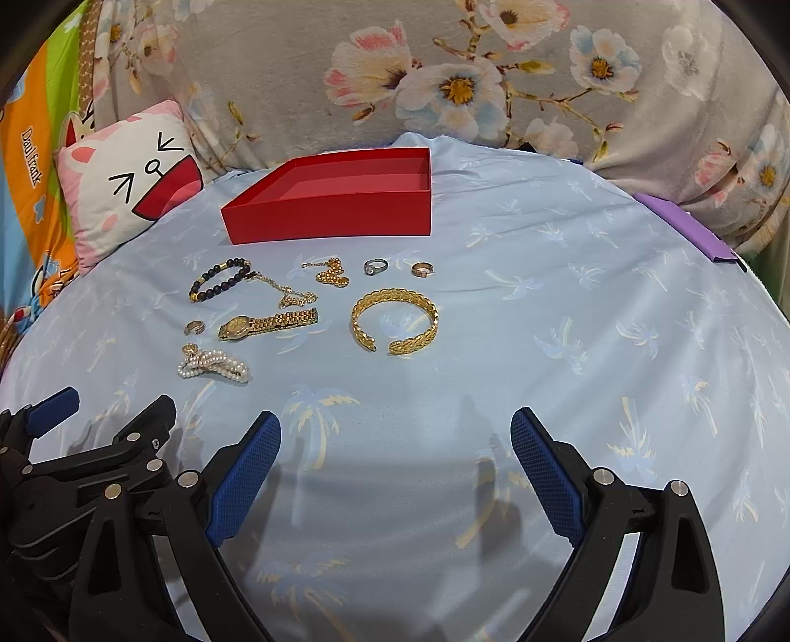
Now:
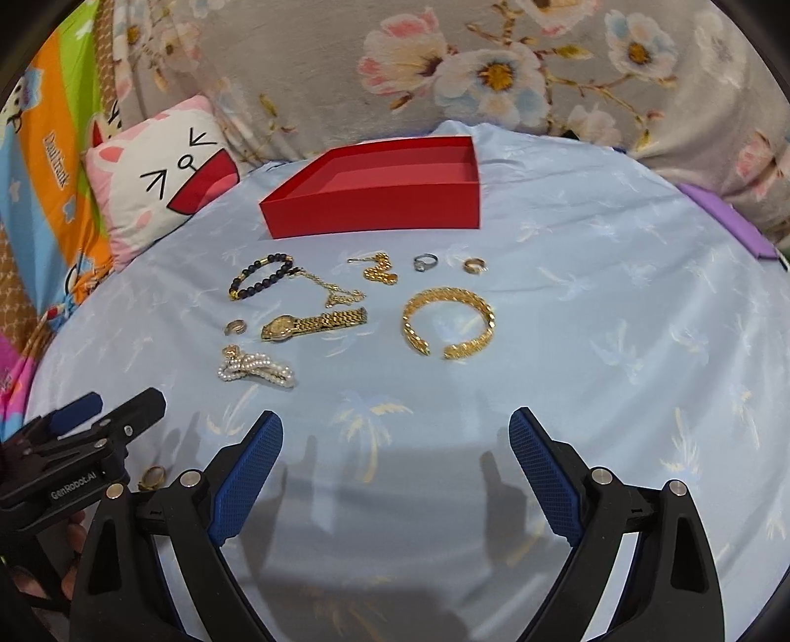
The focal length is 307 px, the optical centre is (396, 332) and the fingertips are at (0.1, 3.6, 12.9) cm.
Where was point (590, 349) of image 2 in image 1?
[535, 344]
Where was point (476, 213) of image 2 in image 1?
[427, 220]
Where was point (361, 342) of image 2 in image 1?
[312, 340]
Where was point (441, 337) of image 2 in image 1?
[388, 334]
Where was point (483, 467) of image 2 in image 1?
[431, 454]
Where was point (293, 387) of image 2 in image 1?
[247, 382]
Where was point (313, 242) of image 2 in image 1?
[270, 248]
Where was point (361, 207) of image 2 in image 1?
[316, 214]
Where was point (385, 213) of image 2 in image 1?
[339, 220]
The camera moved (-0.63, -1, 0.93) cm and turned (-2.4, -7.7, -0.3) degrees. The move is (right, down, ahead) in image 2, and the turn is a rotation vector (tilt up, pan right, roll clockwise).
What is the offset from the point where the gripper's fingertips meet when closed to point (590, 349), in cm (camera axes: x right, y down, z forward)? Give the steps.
Match in image 1: (535, 344)
Lens distortion: too large to triangulate
Depth by eye ≈ 16.3 cm
Right of the camera ≈ 12.1 cm
Down from the camera ≈ 1.1 cm
From the fingertips = (right, down, depth) - fingertips = (12.1, 1.1, 16.3) - (0.1, 3.6, 12.9) = (12.0, -2.5, 3.4) cm
Between the fingers? no
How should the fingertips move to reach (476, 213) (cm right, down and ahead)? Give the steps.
Match in image 1: (427, 220)
Lens distortion: too large to triangulate
Depth by eye ≈ 27.1 cm
Right of the camera ≈ 7.6 cm
Down from the camera ≈ -11.4 cm
From the fingertips = (right, down, depth) - fingertips = (7.6, -11.4, 27.1) - (0.1, 3.6, 12.9) = (7.5, -15.0, 14.2) cm
Between the fingers? no
